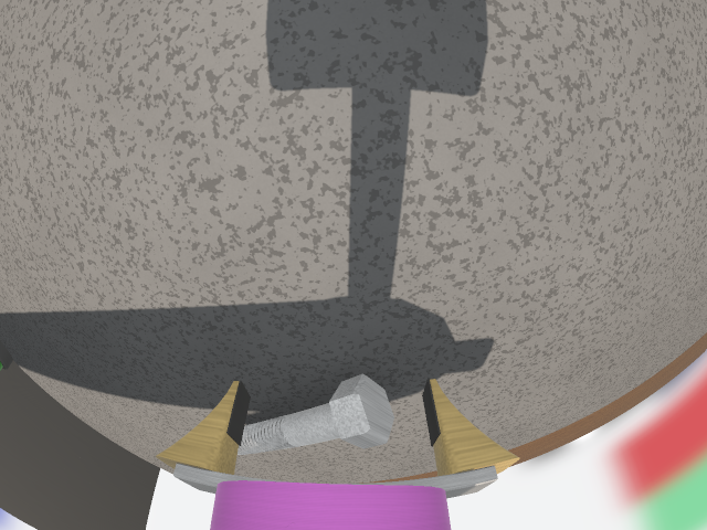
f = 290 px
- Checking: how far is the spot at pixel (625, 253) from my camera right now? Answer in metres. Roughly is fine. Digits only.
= 0.09
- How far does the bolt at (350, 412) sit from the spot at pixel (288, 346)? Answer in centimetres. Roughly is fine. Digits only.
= 4
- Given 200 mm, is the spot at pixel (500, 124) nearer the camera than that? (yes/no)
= yes
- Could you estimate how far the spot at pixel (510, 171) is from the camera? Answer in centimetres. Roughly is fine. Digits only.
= 8
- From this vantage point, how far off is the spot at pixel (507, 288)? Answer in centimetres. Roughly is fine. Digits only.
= 10
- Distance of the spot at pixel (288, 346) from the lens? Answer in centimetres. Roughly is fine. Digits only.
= 12
